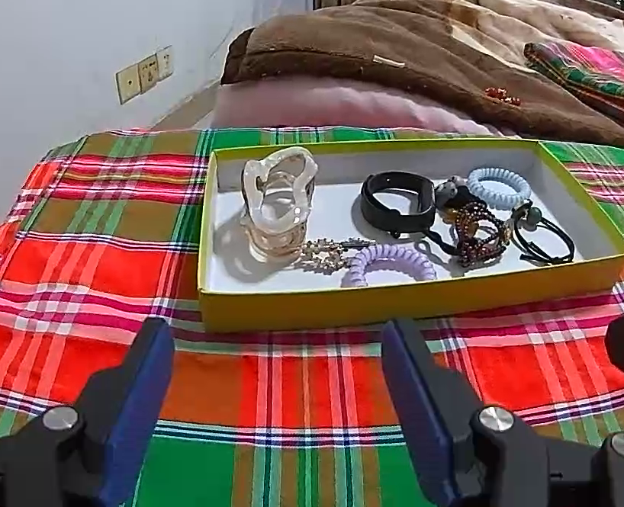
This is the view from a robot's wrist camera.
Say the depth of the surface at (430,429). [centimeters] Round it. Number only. 8
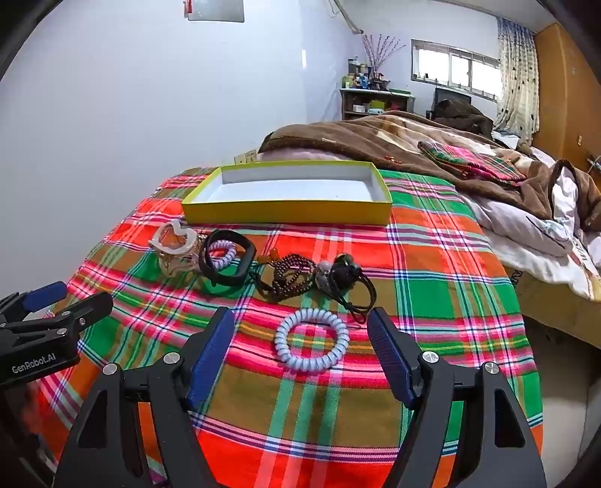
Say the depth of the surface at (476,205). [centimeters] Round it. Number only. 43
